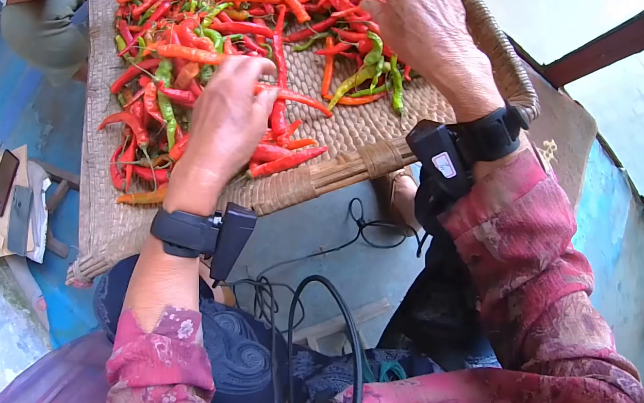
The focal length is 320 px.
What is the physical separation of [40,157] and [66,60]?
1.551 ft

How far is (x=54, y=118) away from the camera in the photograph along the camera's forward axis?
67.9cm

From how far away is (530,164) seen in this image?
0.716ft

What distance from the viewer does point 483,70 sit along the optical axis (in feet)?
0.705

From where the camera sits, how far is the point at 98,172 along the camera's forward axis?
36.4cm

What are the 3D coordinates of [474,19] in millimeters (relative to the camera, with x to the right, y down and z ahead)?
(208, -247, 339)

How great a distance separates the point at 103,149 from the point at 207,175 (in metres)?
0.265

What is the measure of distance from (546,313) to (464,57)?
0.688 ft

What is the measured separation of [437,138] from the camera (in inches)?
9.32

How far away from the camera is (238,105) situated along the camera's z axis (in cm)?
25.7

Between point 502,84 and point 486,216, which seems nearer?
point 486,216

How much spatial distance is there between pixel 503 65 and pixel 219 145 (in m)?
0.346

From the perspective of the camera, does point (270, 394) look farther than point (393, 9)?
Yes

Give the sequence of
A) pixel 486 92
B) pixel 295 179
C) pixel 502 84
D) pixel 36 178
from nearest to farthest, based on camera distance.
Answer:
pixel 486 92, pixel 295 179, pixel 502 84, pixel 36 178

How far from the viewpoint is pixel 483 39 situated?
339 millimetres

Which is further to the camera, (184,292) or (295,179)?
(295,179)

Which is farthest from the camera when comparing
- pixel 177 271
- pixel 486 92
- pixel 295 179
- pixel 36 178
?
pixel 36 178

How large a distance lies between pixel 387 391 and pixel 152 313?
0.759ft

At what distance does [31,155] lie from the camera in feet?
2.234

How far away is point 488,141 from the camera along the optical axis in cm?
22.1

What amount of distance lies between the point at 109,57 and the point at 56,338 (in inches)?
24.68

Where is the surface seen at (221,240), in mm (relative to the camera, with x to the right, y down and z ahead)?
(-89, 35, 271)

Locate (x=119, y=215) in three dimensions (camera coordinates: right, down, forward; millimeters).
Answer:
(-266, 16, 357)
